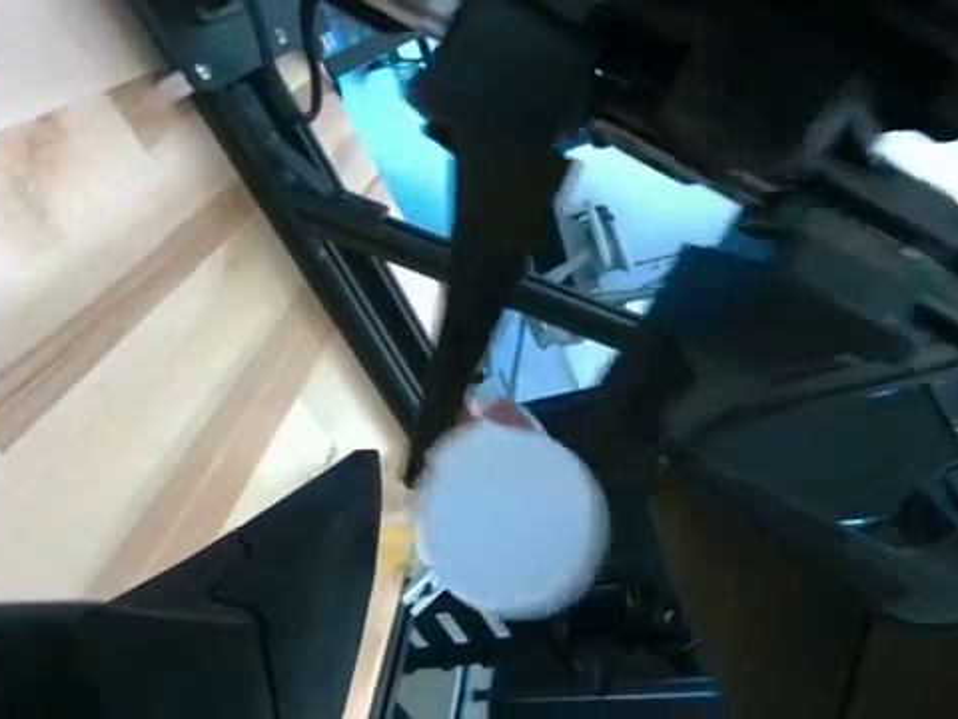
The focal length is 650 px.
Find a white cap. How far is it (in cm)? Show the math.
Pixel: (511, 506)
Edge pixels: (492, 611), (531, 431)
Apparent size = sqrt((531 - 492)^2 + (611 - 431)^2) = 184 px
True size ≈ 2.7 cm
Distance from the camera = focal length * true size / apparent size = 650 * 2.7 / 184 = 9.5 cm
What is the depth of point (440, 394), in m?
0.124
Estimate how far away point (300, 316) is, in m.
0.400
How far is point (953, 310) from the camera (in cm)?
11.4
